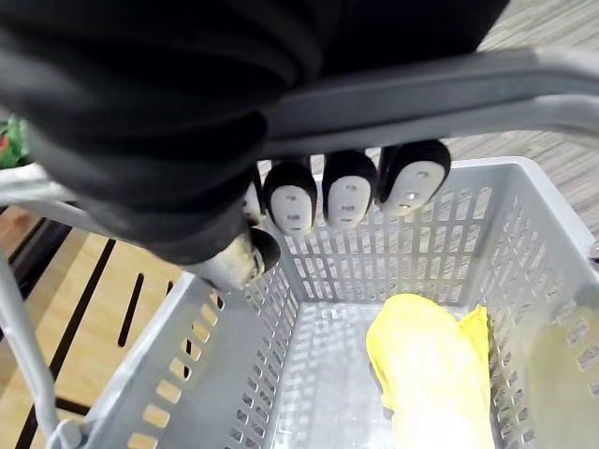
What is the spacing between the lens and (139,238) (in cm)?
6.5

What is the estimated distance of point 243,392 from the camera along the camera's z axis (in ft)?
0.90

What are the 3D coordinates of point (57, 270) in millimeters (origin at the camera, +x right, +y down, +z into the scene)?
(-403, 61, 479)

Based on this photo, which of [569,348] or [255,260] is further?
[569,348]

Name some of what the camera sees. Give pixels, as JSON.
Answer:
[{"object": "cabbage", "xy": [427, 365]}]

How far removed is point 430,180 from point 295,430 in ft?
1.09

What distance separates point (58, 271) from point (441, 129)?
0.61 metres

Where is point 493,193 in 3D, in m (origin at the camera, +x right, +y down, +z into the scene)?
(0.174, -0.037, 0.245)

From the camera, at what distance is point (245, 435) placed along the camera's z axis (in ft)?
0.89

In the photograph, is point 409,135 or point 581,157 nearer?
point 409,135

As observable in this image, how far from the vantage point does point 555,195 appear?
0.20 m

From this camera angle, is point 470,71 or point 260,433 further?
point 260,433

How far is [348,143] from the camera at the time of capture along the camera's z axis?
7.1 centimetres

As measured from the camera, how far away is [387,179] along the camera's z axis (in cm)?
8.7

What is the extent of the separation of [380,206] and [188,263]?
0.07 metres

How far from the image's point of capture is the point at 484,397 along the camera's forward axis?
0.23m

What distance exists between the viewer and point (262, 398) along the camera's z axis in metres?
0.30

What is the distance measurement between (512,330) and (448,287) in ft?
0.29
